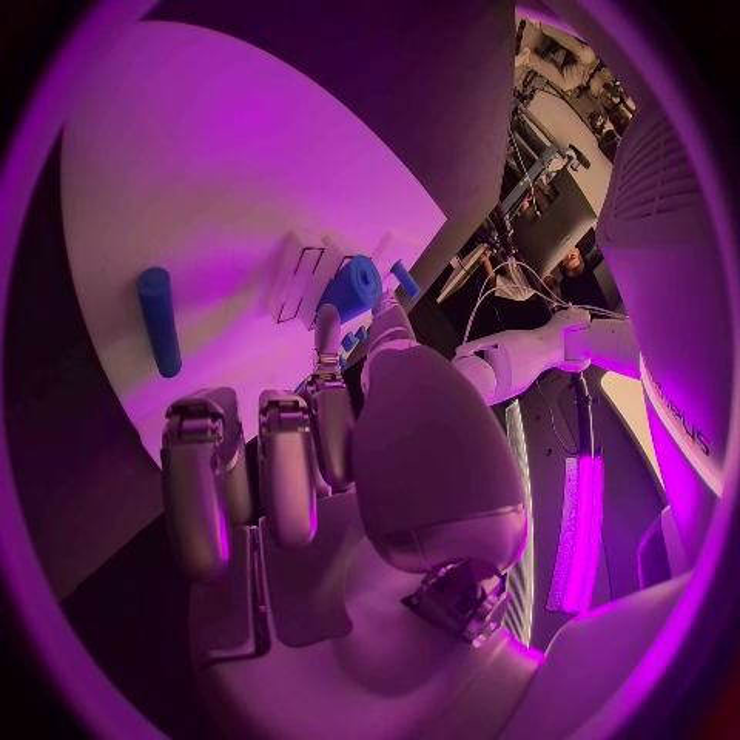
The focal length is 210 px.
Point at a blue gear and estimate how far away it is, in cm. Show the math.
Position in the image: (356, 285)
Opposite edges: (331, 278), (372, 306)
Size in the image = sqrt((372 - 331)^2 + (306 - 278)^2) = 50 px
Real size: about 3.4 cm
Depth = focal length * real size / size in the image = 210 * 3.4 / 50 = 14.3 cm
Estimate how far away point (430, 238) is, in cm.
29.6
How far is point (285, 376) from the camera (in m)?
0.263
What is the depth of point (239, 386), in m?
0.183
